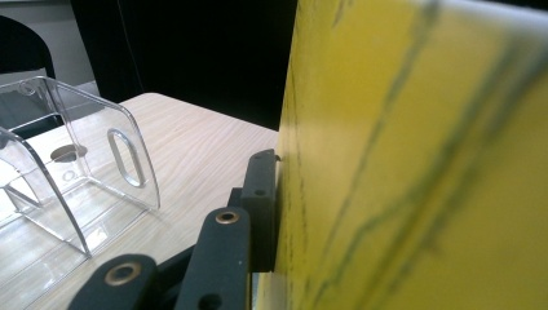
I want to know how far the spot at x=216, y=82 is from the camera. Maybe 1.175 meters.
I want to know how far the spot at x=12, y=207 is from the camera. Maybe 0.335 meters.
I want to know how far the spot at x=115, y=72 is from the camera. Maybe 1.375 meters.
